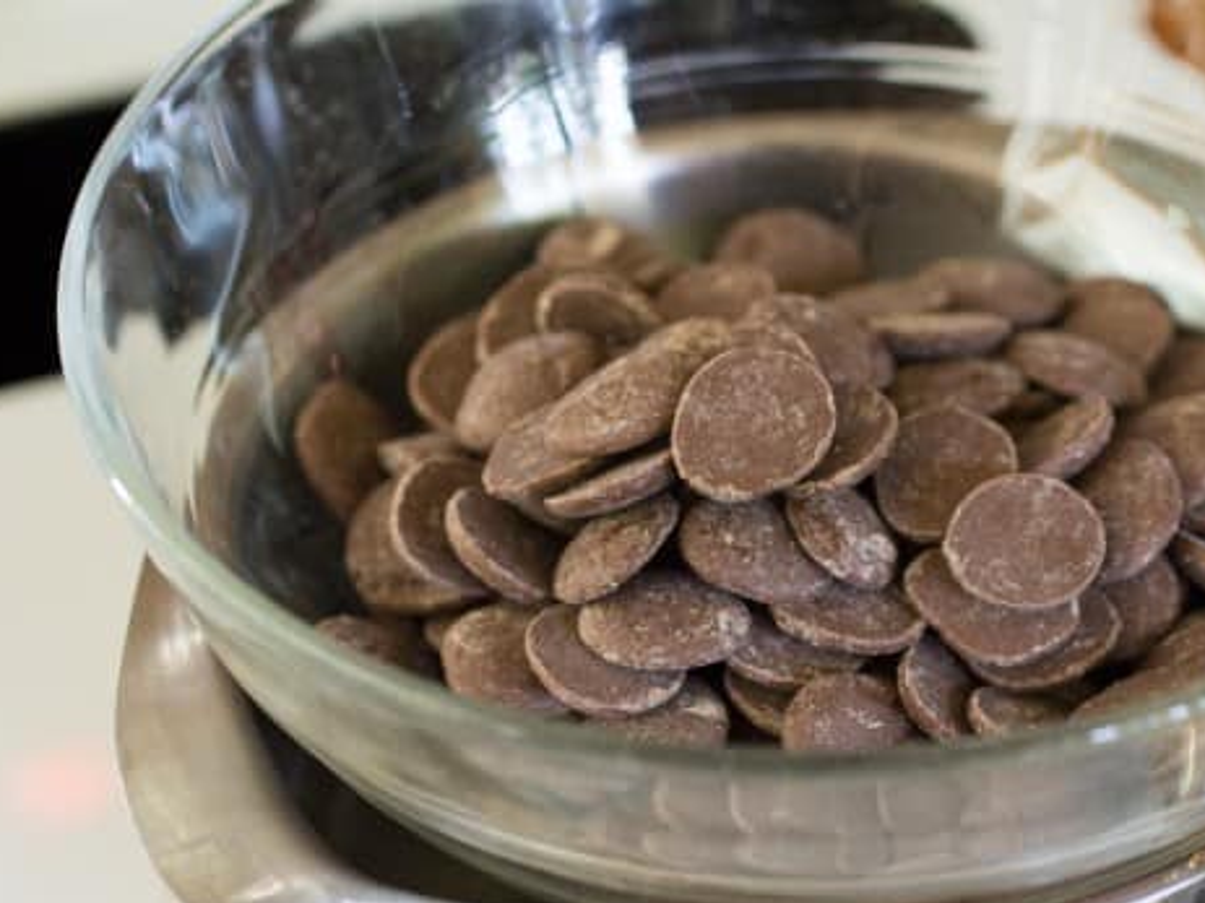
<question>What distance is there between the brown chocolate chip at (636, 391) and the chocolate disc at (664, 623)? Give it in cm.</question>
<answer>3.4 centimeters.</answer>
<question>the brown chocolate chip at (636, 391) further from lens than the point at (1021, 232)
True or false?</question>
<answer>False.</answer>
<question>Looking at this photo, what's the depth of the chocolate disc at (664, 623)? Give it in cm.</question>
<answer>35.0 centimeters.</answer>
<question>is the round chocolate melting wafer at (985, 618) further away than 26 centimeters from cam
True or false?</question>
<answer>True.</answer>
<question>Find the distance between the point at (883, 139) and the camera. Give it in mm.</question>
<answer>458 millimeters.</answer>
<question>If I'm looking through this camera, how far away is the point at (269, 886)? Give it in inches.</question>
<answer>13.0 inches.</answer>
